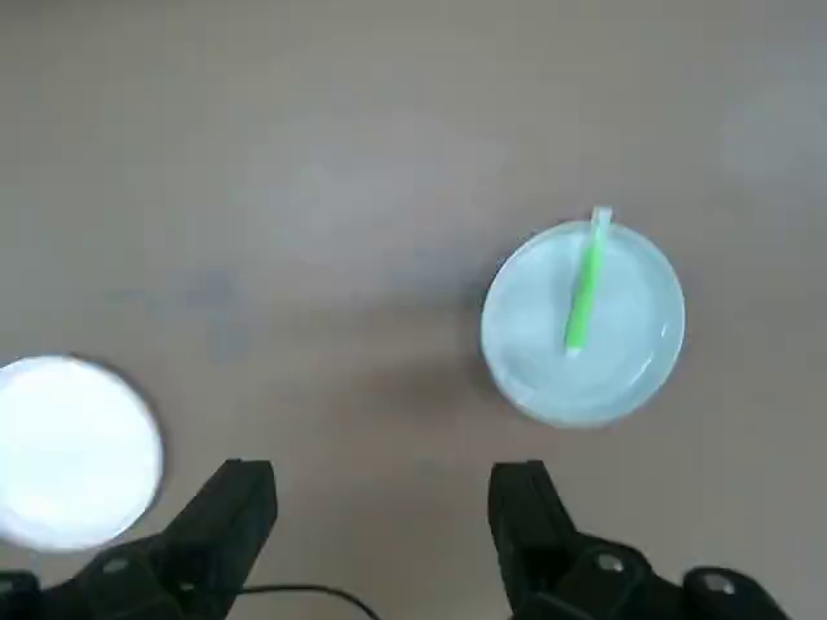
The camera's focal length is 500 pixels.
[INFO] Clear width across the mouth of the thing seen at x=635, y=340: 17 cm
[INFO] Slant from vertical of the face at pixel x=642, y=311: 84°
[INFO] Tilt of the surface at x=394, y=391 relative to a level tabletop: 0°
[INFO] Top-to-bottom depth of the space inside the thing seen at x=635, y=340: 1 cm
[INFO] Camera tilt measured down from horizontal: 84°
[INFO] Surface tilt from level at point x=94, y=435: 1°
